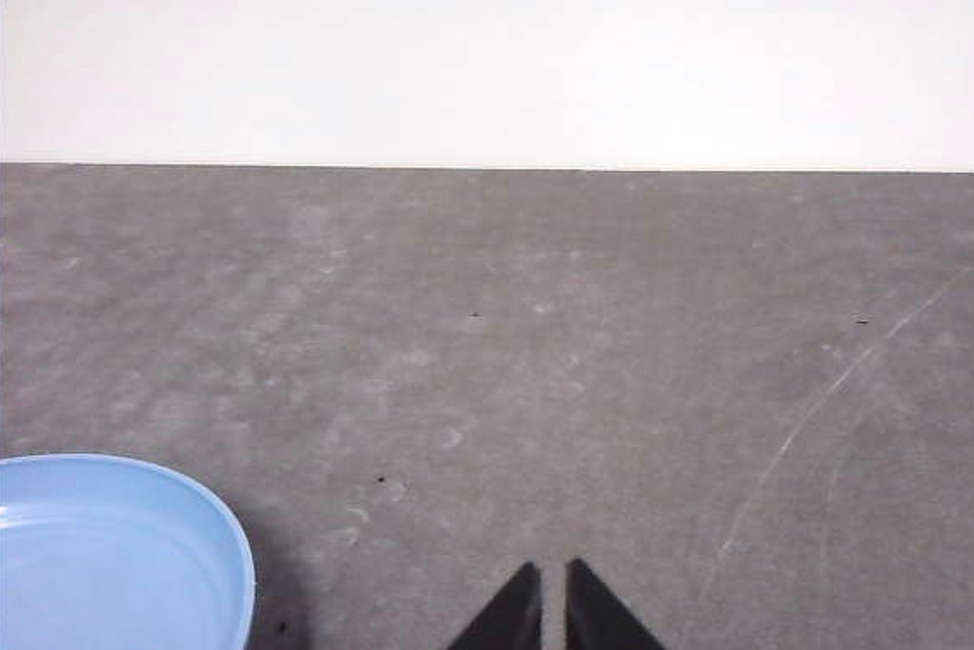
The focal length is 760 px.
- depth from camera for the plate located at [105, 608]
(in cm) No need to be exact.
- About 26 cm.
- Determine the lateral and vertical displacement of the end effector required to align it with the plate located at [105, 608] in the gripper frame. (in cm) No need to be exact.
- Left: 15 cm, then down: 9 cm.
